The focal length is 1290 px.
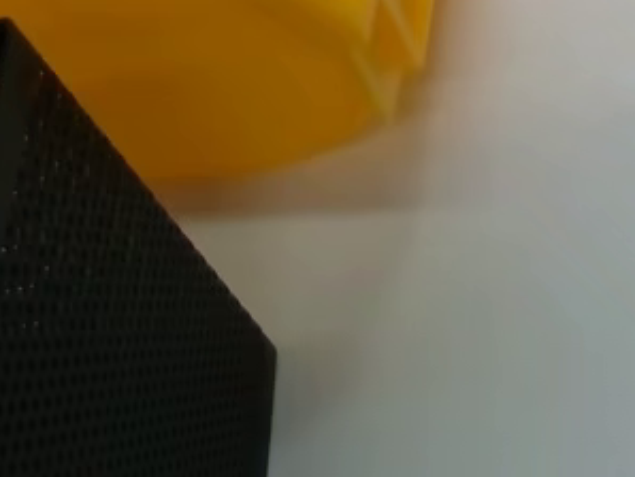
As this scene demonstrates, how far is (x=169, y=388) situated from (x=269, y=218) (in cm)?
8.6

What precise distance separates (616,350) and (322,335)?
0.203ft

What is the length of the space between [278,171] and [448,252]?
5.1cm

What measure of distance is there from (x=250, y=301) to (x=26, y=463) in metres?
0.117

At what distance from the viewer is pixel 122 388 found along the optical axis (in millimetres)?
210

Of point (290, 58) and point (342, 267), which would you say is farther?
point (342, 267)

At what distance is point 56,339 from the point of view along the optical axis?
0.192 m

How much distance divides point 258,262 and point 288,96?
44 millimetres

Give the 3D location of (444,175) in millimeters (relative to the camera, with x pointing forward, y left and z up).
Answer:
(294, -28, 14)

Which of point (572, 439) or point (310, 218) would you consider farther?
point (310, 218)

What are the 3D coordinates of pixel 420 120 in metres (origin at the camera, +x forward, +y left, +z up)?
(0.305, -0.024, 0.027)

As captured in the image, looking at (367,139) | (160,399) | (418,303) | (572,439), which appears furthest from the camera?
(367,139)

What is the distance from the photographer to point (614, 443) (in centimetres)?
24.5

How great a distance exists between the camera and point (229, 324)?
0.257m

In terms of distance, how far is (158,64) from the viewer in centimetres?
27.0

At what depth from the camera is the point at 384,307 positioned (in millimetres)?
280

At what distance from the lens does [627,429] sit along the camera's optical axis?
0.246m

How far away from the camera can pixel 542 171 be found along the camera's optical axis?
285 millimetres

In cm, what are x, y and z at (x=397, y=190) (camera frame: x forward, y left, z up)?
(29.6, -1.8, 1.1)

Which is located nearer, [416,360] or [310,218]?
[416,360]

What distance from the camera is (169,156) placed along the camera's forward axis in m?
0.305

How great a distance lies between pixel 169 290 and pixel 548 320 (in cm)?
8.0

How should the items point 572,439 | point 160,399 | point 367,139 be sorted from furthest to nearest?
1. point 367,139
2. point 572,439
3. point 160,399
